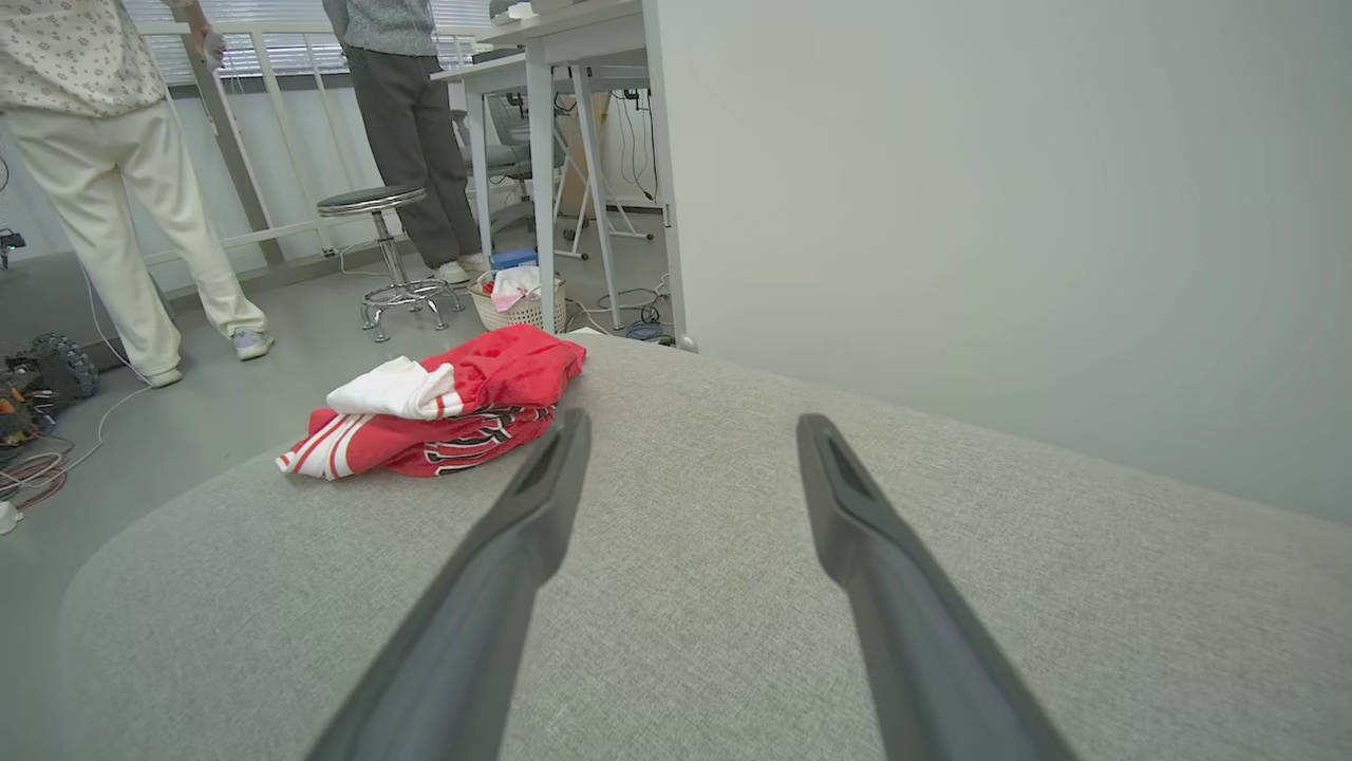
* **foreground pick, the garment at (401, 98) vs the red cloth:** The red cloth
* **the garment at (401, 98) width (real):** 32.4 cm
